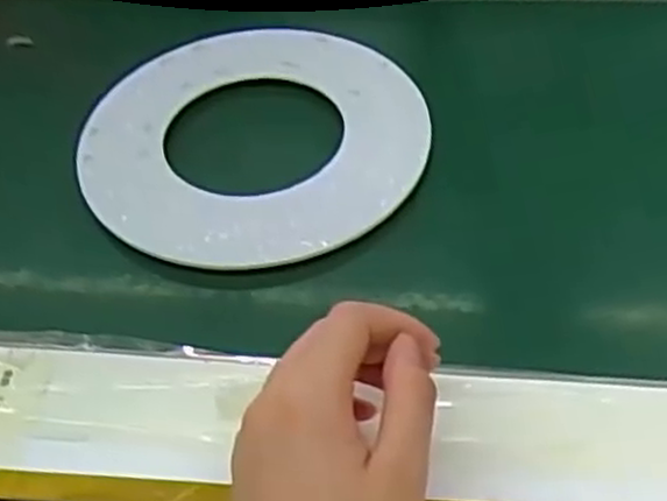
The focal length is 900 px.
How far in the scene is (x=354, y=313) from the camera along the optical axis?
323 mm

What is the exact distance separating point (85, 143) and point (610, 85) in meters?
0.323

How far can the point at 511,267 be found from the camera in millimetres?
571

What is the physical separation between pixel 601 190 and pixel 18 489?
0.390 metres

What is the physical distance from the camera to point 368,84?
0.522 m

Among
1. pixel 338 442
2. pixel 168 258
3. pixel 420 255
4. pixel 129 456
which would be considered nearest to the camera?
pixel 338 442

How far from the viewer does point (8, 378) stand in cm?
39.9

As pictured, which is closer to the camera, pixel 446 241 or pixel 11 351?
pixel 11 351

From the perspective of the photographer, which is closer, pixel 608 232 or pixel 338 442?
pixel 338 442

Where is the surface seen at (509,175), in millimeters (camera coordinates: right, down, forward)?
(112, -48, 572)

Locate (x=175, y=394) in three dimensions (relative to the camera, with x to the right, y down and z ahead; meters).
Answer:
(-0.069, 0.063, 0.391)

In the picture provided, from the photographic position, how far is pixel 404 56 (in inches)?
21.81

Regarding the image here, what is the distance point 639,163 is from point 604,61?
0.069 metres

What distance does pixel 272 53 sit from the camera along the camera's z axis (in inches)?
21.54

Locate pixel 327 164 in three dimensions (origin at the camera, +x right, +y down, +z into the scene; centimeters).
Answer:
(-0.3, -4.7, 49.4)

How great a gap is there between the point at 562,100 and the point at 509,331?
0.492 ft

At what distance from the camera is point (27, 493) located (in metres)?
0.364

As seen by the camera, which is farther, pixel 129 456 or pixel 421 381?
pixel 129 456

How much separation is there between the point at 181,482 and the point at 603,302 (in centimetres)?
32.2

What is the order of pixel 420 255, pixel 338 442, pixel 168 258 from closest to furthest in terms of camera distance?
1. pixel 338 442
2. pixel 168 258
3. pixel 420 255

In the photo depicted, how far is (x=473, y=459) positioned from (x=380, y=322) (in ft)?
0.244

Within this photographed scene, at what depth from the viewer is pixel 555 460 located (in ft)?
1.175

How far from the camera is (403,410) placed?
30.8 cm
